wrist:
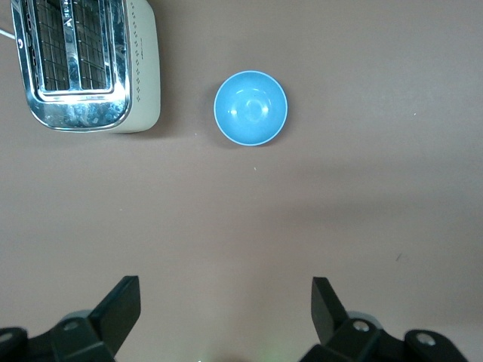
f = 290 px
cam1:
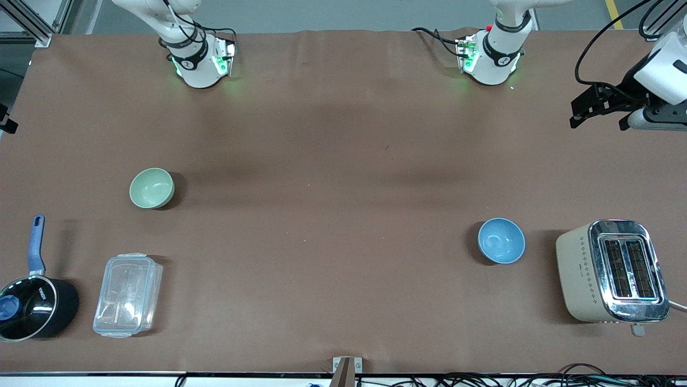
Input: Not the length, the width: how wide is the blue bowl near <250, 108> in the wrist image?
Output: 0.137 m
